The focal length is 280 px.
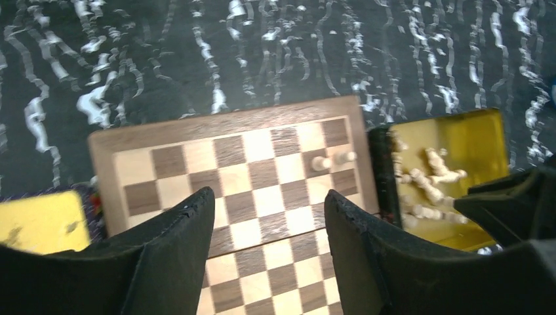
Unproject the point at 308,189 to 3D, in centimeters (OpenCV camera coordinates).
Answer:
(4.0, 3.3, 31.6)

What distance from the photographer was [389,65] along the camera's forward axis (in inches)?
14.68

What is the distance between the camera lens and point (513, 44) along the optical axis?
1.401 ft

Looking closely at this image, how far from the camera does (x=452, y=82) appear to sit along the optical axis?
1.306ft

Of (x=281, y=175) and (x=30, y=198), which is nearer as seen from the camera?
(x=30, y=198)

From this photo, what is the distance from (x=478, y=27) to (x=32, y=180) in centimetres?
59.4

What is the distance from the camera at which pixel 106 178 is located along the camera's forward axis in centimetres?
26.6

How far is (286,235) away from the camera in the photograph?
30.9 cm

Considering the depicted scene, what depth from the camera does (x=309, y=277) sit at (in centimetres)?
31.6

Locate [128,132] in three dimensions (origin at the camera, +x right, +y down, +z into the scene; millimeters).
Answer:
(-139, -26, 271)

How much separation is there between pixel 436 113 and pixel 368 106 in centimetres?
10.8

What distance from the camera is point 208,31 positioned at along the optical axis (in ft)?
1.03

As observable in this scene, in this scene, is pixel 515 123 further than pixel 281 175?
Yes

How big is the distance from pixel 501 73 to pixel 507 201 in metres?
0.29

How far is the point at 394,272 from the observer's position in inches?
2.41

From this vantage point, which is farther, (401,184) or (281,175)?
(401,184)

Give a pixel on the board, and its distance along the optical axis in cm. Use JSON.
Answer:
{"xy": [243, 170], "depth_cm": 29.9}

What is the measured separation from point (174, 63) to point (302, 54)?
14.9 centimetres
